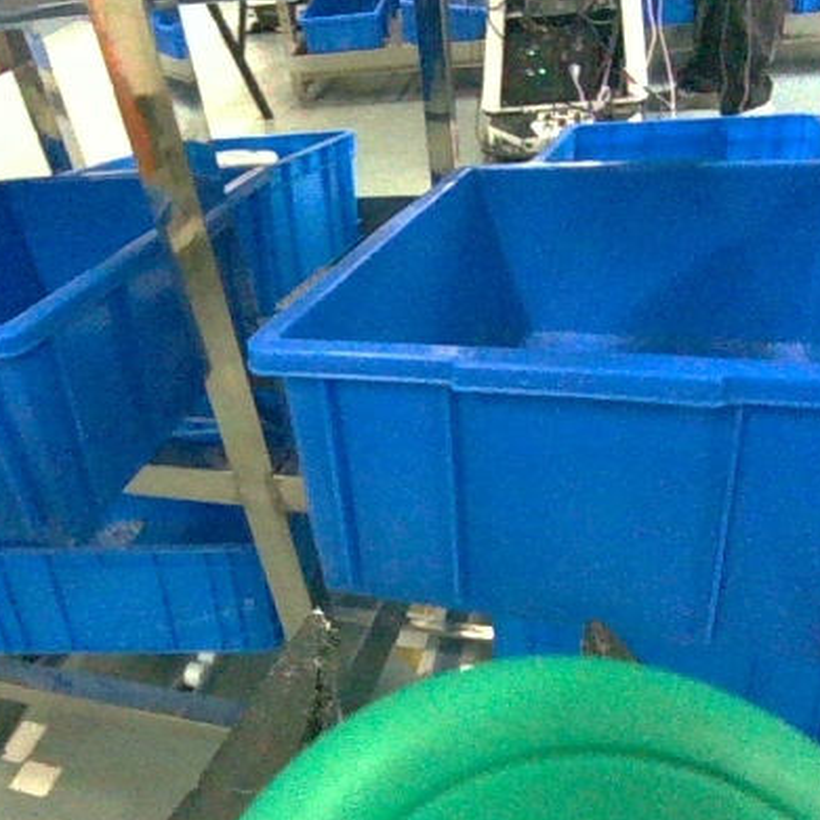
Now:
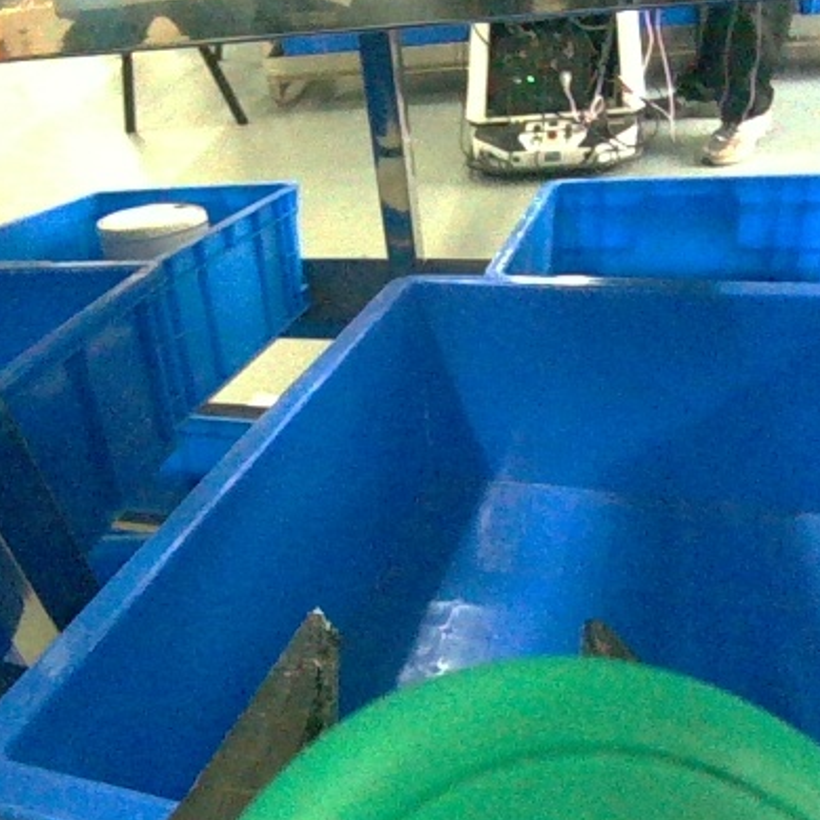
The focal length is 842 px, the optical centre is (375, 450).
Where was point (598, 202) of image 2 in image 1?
[609, 141]
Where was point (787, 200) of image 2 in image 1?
[766, 136]
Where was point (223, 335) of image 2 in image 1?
[302, 244]
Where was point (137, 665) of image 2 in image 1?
[331, 333]
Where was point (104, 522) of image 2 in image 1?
hidden
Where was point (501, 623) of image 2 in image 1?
hidden
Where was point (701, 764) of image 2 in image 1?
on the gripper
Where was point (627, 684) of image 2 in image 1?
on the gripper
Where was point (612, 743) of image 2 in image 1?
on the gripper
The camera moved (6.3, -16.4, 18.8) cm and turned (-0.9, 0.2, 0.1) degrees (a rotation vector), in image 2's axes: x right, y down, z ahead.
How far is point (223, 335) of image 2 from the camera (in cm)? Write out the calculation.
Match in image 1: (302, 244)
Lens distortion: small
Corrected for the turn = (302, 244) rotated by (0.9, -0.2, -0.1) degrees = (298, 230)
Shift in y = 230 - 335 = -105 px
Pixels from centre = 230 - 450 = -220 px
Depth = (focal length * move down - pixels from centre * move ahead) / shift = (842 * (-16.4) - (-220) * 18.8) / (-105) = (-13808.8 - (-4136)) / (-105) = -9672.8 / (-105) = 92.1 cm
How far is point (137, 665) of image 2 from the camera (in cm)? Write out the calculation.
Match in image 1: (331, 333)
Lens distortion: small
Corrected for the turn = (331, 333) rotated by (0.9, -0.2, -0.1) degrees = (328, 320)
Shift in y = 320 - 665 = -345 px
Pixels from centre = 320 - 450 = -130 px
Depth = (focal length * move down - pixels from centre * move ahead) / shift = (842 * (-16.4) - (-130) * 18.8) / (-345) = (-13808.8 - (-2444)) / (-345) = -11364.8 / (-345) = 32.9 cm
